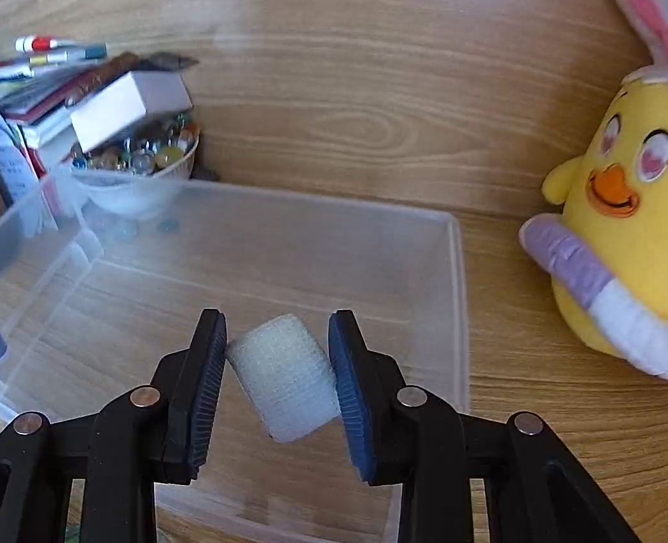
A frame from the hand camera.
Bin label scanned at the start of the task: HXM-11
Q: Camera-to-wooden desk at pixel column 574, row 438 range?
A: 0.183 m
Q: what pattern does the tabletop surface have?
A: wood grain
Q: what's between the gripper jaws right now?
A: A small white roll with a woven, gauze-like texture is between the jaws.
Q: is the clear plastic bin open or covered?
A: It's open, with no lid on it.
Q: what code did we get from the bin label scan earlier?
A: HXM-11
